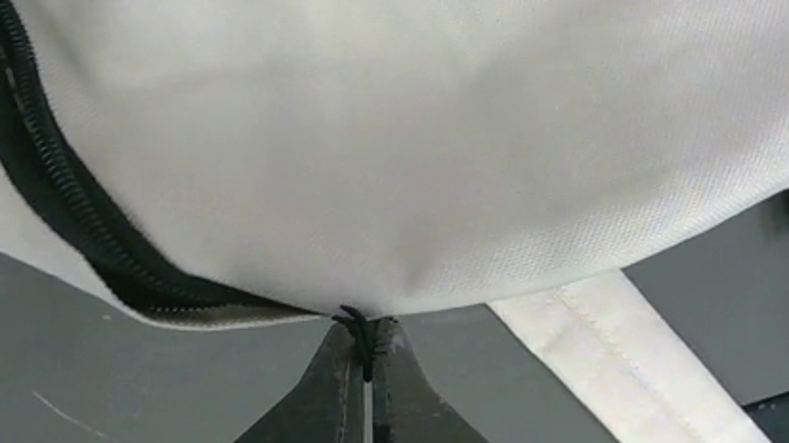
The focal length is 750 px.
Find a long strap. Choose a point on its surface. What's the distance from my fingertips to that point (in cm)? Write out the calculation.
Where the fingertips would meet: pixel (369, 343), depth ≈ 14.9 cm
Long strap: pixel (595, 331), depth ≈ 29.3 cm
Forward = object depth - fingertip depth = 29.3 - 14.9 = 14.4 cm
Right of the fingertips ≈ 8.9 cm
Down from the fingertips ≈ 1.4 cm
Straight-line distance = √(forward² + right² + down²) = √(14.4² + 8.9² + 1.4²) = 17.0 cm
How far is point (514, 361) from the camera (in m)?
0.286
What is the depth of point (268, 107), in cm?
16.9
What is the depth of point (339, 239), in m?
0.161
